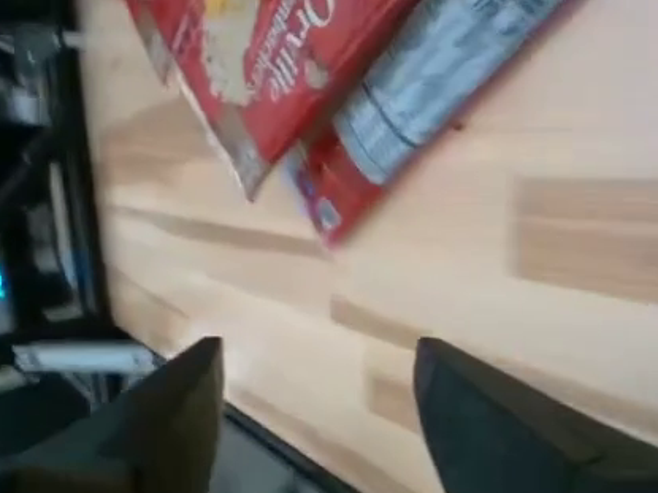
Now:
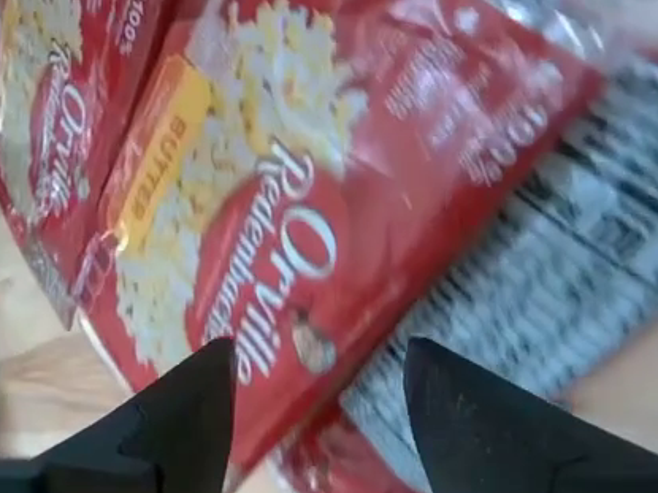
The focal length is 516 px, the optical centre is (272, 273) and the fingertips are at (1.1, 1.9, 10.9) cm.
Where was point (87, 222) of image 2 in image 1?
out of view
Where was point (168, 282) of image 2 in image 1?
[235, 35]
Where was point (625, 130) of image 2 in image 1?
out of view
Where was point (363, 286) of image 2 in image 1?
[350, 27]
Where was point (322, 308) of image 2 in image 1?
[323, 46]
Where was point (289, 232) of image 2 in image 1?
out of view
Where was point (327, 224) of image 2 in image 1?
out of view
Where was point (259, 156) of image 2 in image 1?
out of view
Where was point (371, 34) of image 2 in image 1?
out of view
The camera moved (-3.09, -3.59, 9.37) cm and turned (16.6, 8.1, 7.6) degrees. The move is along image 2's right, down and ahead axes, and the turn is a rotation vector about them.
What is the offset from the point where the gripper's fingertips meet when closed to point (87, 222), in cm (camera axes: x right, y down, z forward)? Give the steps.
Same point in image 1: out of view, so can't triangulate
Depth by eye ~ 18.0 cm
Right of the camera = (x - centre x) * depth / focal length = (87 - 272) * 18.0 / 516 = -6.5 cm
Down from the camera = (y - centre y) * depth / focal length = (222 - 273) * 18.0 / 516 = -1.8 cm
Offset = (right, down, depth) - fingertips = (-6.5, -1.8, 18.0) - (1.1, 1.9, 10.9) = (-7.6, -3.7, 7.1) cm
Between the fingers? no
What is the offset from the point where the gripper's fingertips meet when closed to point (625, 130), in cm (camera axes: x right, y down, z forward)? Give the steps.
Same point in image 1: out of view, so can't triangulate
Depth by eye ~ 9.4 cm
Right of the camera = (x - centre x) * depth / focal length = (625 - 272) * 9.4 / 516 = 6.4 cm
Down from the camera = (y - centre y) * depth / focal length = (130 - 273) * 9.4 / 516 = -2.6 cm
Offset = (right, down, depth) - fingertips = (6.4, -2.6, 9.4) - (1.1, 1.9, 10.9) = (5.3, -4.5, -1.5) cm
Between the fingers? no
